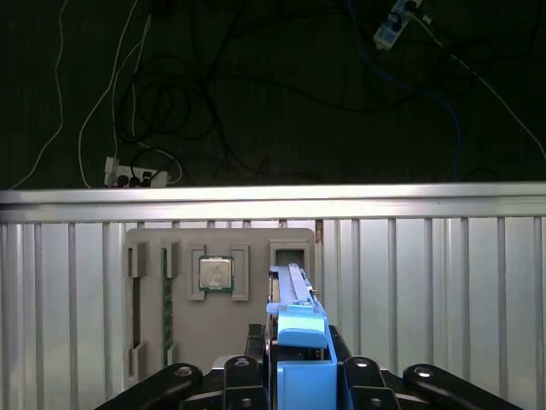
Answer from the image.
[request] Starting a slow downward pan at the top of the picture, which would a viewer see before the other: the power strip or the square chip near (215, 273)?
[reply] the power strip
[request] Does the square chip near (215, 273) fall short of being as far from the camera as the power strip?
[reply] yes
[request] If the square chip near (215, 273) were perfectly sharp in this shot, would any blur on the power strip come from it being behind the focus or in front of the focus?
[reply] behind the focus
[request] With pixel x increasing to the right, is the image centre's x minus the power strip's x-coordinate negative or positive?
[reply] positive
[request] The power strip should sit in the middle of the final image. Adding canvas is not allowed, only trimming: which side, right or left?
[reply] right
